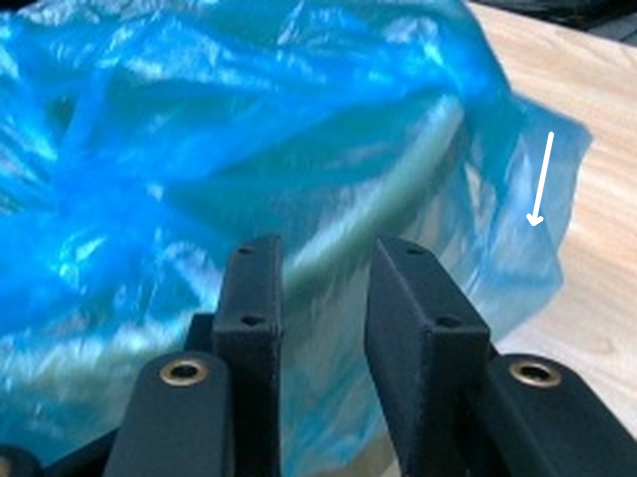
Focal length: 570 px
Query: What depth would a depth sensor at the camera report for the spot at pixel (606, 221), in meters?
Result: 0.367
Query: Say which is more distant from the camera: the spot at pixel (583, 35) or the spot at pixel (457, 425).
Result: spot at pixel (583, 35)
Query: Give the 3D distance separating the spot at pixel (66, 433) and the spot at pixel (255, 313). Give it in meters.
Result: 0.068
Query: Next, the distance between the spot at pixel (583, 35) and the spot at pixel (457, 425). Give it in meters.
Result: 0.514
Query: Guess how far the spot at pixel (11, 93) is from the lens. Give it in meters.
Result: 0.193
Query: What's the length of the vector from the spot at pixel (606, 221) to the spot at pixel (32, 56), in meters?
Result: 0.331
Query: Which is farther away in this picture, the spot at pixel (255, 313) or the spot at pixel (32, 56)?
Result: spot at pixel (32, 56)
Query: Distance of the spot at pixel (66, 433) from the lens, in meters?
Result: 0.116
